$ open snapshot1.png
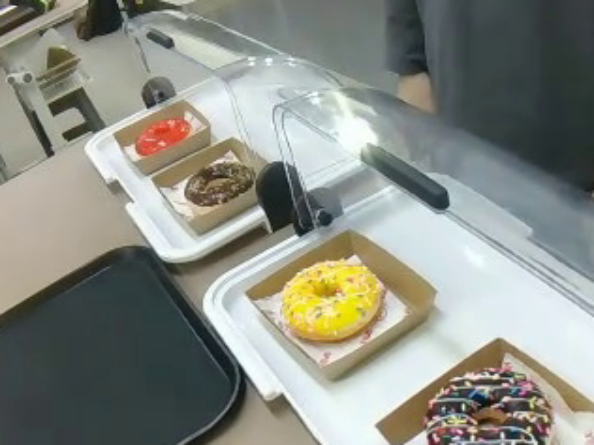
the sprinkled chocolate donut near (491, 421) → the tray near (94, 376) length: 15.7 inches.
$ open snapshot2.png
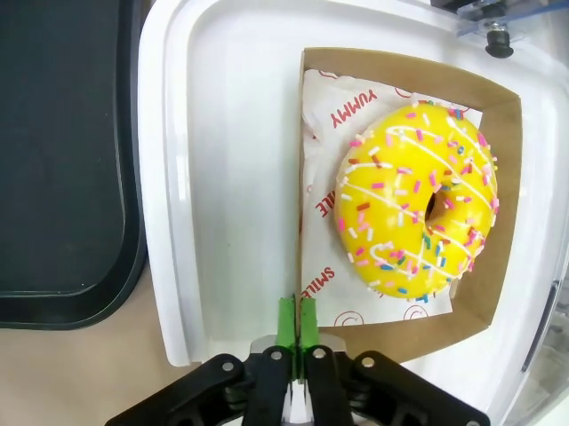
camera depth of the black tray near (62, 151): 4.6 inches.
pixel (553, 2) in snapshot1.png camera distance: 21.8 inches.
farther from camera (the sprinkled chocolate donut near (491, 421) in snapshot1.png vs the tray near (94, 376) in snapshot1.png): The tray.
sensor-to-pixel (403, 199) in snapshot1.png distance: 28.9 inches.
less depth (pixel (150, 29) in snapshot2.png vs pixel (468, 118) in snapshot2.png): Pixel (150, 29) in snapshot2.png.
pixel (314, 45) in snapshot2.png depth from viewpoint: 4.8 inches.
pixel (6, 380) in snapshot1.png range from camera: 26.9 inches.
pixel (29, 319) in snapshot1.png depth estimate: 29.9 inches.
